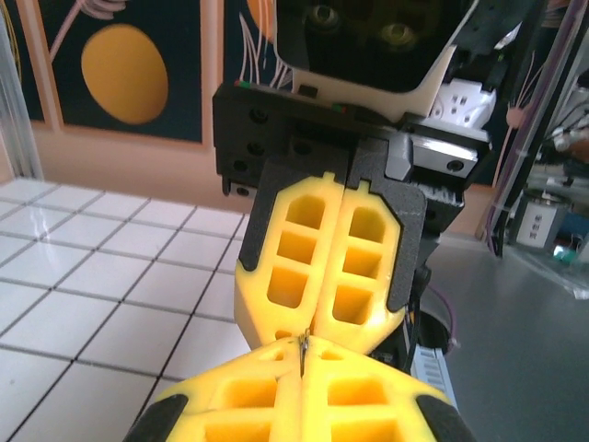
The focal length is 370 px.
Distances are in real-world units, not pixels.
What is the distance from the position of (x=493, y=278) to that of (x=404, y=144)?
1.991 feet

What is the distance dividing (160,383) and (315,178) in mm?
365

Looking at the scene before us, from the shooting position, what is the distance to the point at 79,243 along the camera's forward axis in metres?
0.592

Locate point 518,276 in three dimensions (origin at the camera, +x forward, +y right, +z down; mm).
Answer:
(643, 402, 96)

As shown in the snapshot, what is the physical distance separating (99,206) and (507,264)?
78.3 centimetres

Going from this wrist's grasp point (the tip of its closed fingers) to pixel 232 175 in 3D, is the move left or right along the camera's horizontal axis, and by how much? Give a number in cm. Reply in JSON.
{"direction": "left", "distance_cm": 2.7}

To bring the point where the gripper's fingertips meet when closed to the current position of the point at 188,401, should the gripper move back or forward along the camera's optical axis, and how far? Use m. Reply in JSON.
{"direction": "back", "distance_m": 0.031}

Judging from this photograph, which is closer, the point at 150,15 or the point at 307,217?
the point at 307,217

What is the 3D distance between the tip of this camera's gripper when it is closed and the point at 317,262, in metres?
0.026

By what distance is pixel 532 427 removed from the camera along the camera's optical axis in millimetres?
391

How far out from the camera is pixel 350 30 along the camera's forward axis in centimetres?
9.2

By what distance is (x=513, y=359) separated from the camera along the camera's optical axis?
47.2 cm

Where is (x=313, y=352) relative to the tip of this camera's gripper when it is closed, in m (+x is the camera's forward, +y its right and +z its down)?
(-0.013, 0.003, -0.006)

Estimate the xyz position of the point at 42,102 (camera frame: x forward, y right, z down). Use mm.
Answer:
(756, -525, -253)

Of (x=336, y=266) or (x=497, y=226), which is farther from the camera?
(x=497, y=226)

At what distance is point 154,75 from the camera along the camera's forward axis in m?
0.701

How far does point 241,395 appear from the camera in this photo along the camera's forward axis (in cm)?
7.4

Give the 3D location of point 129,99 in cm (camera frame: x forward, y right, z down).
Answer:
(73.0, -33.0, -24.8)

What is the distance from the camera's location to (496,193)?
0.696 meters

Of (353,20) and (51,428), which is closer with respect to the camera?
(353,20)

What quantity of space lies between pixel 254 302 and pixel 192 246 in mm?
545

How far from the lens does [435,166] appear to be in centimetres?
13.6

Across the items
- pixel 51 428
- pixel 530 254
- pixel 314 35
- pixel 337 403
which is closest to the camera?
pixel 337 403

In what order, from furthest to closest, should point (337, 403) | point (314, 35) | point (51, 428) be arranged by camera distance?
point (51, 428)
point (314, 35)
point (337, 403)

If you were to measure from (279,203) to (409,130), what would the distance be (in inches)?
2.38

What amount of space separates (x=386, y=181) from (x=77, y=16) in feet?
2.595

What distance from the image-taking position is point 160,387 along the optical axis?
38.7cm
